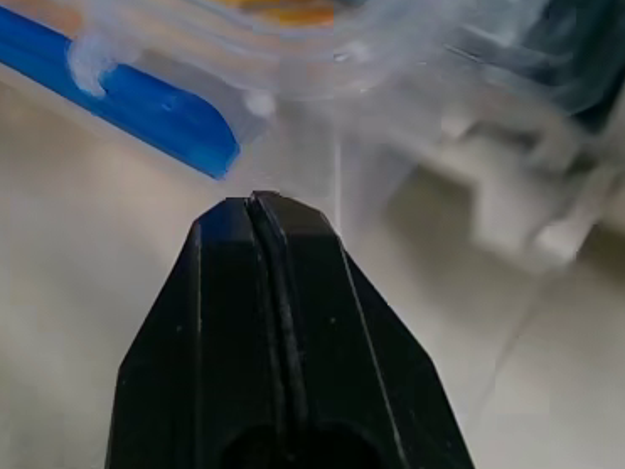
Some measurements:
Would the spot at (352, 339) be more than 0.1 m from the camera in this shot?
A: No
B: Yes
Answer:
A
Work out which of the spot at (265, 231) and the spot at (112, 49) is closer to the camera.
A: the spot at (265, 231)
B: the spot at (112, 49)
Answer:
A
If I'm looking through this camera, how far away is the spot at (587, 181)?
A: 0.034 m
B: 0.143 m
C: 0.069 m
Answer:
B
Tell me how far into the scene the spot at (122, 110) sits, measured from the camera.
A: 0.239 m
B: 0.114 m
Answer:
B
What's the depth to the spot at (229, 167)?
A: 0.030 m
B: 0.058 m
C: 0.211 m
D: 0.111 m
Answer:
D
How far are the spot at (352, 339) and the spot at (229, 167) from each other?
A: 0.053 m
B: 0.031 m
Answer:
A
